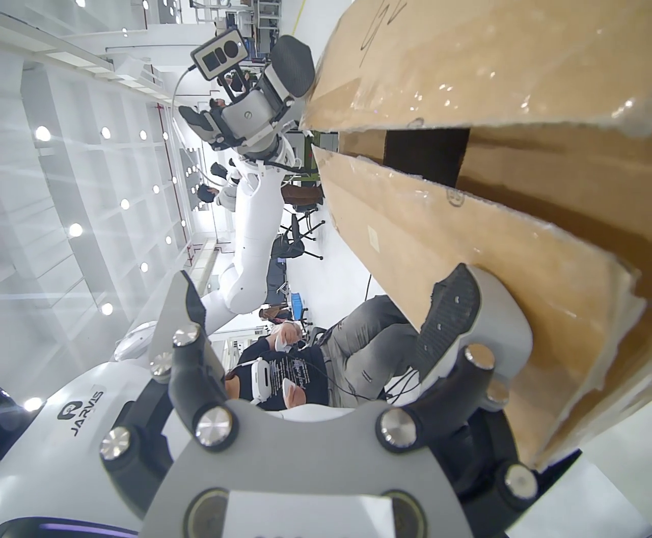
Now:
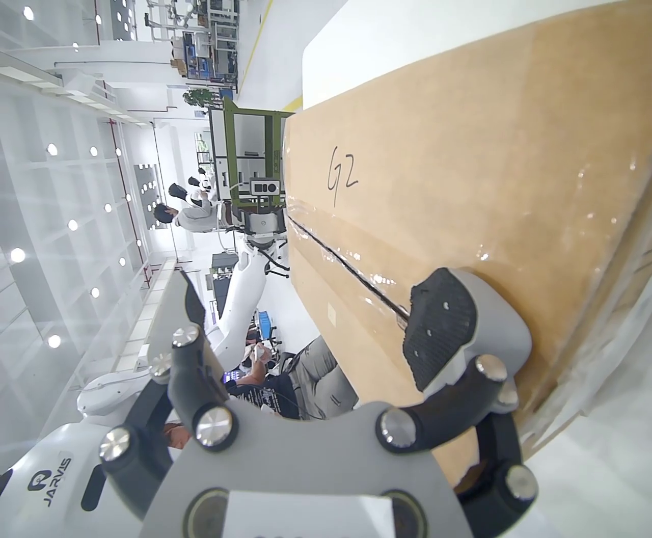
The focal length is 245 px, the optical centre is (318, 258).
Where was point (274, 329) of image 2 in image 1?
[305, 310]
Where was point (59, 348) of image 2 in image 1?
[111, 315]
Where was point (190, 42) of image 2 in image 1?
[232, 22]
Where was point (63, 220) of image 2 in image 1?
[116, 199]
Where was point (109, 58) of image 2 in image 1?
[156, 42]
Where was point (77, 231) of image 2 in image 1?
[129, 210]
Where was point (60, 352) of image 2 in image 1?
[112, 319]
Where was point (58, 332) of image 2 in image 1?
[111, 301]
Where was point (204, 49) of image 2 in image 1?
[246, 29]
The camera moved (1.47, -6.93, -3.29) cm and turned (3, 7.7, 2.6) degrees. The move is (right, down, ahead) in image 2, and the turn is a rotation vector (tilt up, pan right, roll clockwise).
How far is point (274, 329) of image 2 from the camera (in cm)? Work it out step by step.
In image 1: (305, 310)
Lens distortion: small
Without the rotation = (305, 310) rotated by (-3, -7.7, -2.6) degrees = (274, 326)
Disparity in y = 326 - 329 = -3 px, too small to triangulate
Estimated depth: about 484.3 cm
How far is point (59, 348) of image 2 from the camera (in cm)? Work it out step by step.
In image 1: (111, 315)
Lens distortion: too large to triangulate
Estimated depth: about 473.8 cm
